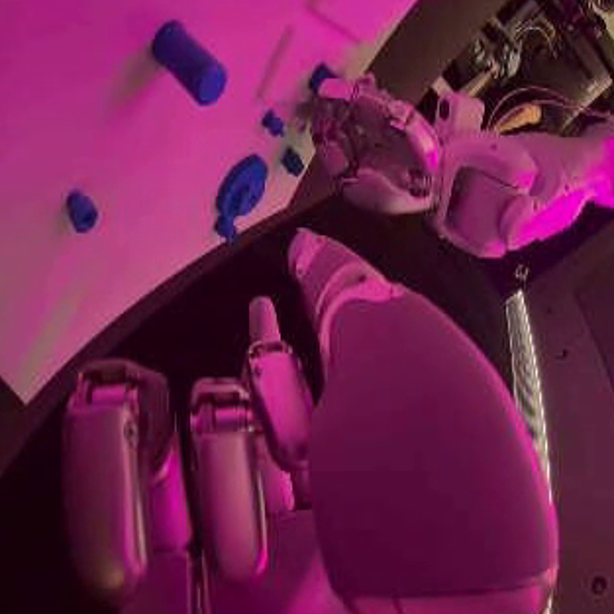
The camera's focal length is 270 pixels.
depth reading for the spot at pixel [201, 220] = 25.2 centimeters
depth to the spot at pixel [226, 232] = 28.0 centimeters
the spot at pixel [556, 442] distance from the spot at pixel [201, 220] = 194.8 centimeters
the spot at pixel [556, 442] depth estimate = 105.9 centimeters
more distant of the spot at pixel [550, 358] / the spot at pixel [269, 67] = the spot at pixel [550, 358]
